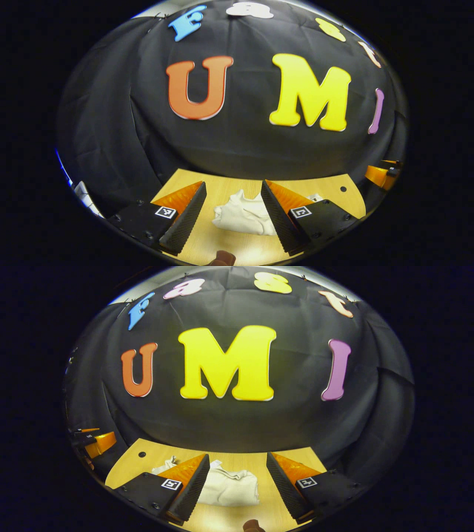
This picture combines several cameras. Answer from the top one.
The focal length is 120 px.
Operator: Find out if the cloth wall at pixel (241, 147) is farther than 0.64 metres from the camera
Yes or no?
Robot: No.
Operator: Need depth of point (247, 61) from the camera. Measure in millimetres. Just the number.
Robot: 280
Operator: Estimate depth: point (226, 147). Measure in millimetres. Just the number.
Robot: 398
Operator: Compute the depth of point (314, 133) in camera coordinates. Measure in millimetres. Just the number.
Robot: 351
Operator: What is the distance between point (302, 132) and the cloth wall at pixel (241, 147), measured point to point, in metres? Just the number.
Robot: 0.217
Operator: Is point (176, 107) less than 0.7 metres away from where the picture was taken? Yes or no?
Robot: Yes.
